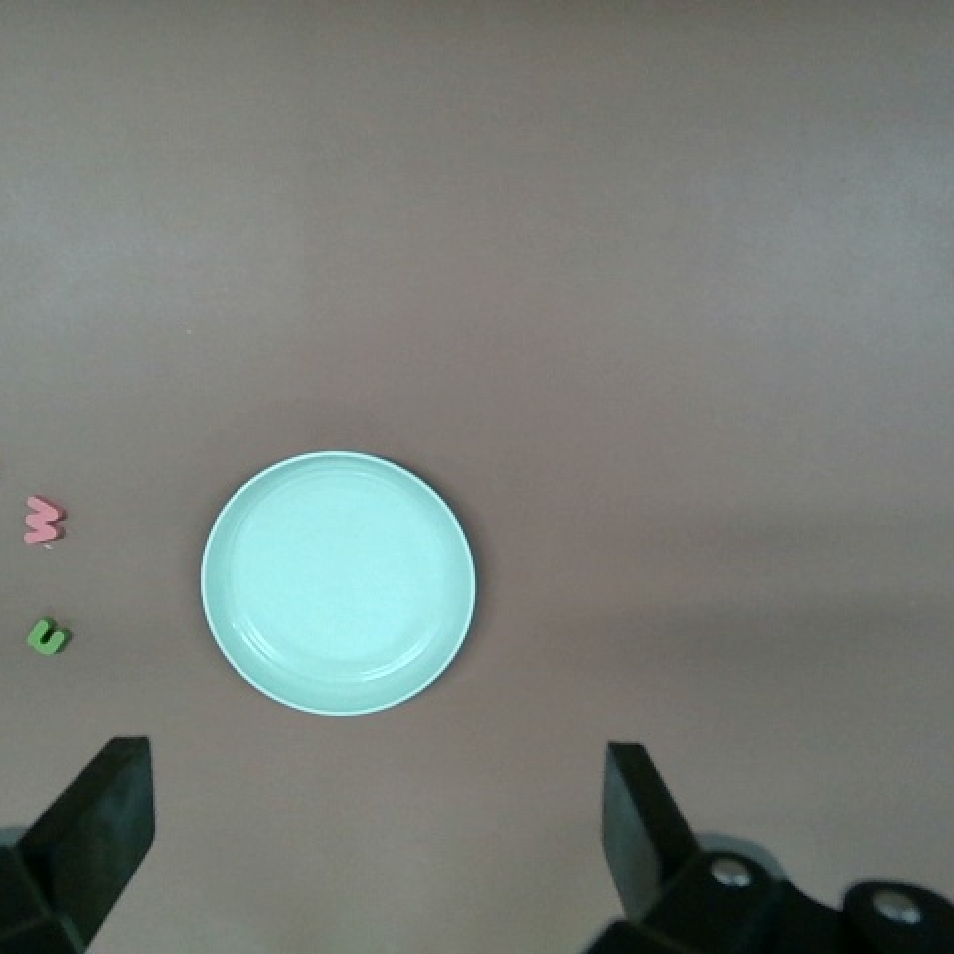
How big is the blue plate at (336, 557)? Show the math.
Actual size: about 19.8 cm
Opposite edges: (243, 487), (434, 679)
Size in the image = sqrt((434 - 243)^2 + (679 - 487)^2) = 271 px
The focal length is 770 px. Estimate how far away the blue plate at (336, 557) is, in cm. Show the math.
Depth = focal length * actual size / size in the image = 770 * 19.8 / 271 = 56.3 cm
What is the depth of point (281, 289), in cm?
54.7
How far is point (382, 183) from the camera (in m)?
0.53
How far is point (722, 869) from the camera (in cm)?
10.4
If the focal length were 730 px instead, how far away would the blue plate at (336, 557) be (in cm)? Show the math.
Depth = focal length * actual size / size in the image = 730 * 19.8 / 271 = 53.3 cm
